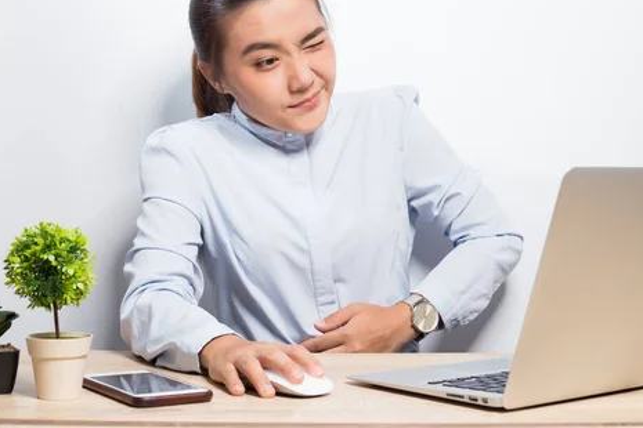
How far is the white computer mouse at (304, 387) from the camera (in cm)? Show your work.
Opposite edges: (270, 381), (333, 387)
True size across the view: about 6.7 cm
Apparent size = sqrt((333 - 270)^2 + (387 - 381)^2) = 63 px
Focal length: about 1050 px
Depth = focal length * true size / apparent size = 1050 * 6.7 / 63 = 111.7 cm
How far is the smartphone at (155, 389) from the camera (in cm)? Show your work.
Opposite edges: (86, 389), (209, 389)
True size across the view: about 12.7 cm
Apparent size = 209 - 86 = 123 px
Depth = focal length * true size / apparent size = 1050 * 12.7 / 123 = 108.4 cm
